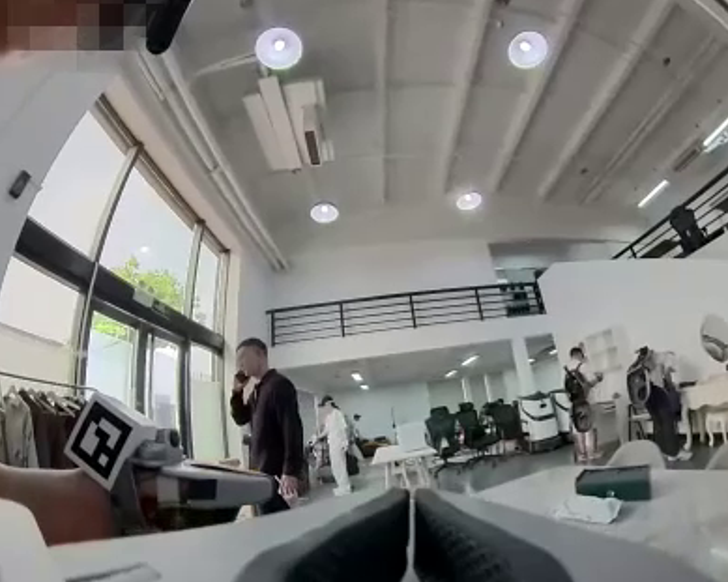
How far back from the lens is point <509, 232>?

6.79 meters

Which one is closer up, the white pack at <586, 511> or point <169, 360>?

the white pack at <586, 511>

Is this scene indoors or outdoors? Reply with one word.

Indoors

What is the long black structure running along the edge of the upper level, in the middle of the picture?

It is a black railing with horizontal bars.

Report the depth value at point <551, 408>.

4.20 meters

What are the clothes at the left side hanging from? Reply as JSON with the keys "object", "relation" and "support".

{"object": "clothes", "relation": "on", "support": "rack"}

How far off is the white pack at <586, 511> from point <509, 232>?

7.38 meters

